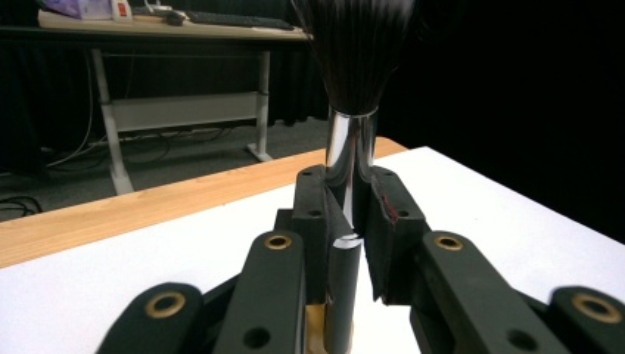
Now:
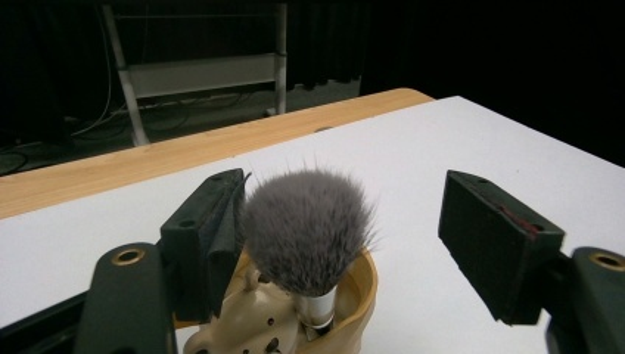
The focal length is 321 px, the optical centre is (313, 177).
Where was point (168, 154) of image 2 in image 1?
[161, 200]
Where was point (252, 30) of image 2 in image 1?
[236, 70]
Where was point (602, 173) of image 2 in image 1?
[546, 221]
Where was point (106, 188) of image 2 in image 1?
[103, 234]
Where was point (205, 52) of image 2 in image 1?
[189, 89]
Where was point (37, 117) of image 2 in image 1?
[12, 148]
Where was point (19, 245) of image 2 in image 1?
[24, 293]
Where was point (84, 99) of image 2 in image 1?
[63, 131]
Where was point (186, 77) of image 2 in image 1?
[169, 112]
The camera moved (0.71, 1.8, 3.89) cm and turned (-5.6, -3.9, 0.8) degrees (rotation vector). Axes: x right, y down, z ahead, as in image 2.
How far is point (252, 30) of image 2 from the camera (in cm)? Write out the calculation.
Match in image 1: (236, 70)
Lens distortion: small
Corrected for the turn = (236, 70) rotated by (5.6, 3.9, -0.8) degrees = (255, 37)
Parallax in y = 37 - 30 = 7 px, too small to triangulate
Depth by eye ~ 156.9 cm
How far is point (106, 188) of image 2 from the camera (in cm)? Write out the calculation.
Match in image 1: (103, 234)
Lens distortion: small
Corrected for the turn = (103, 234) rotated by (5.6, 3.9, -0.8) degrees = (136, 203)
Parallax in x = 136 - 106 = 30 px
Pixels from centre = 136 - 313 = -177 px
Depth = (focal length * move right - pixels from centre * move ahead) / parallax = (321 * 0.71 - (-177) * 3.89) / 30 = (227.91 - (-688.53)) / 30 = 916.44 / 30 = 30.5 cm
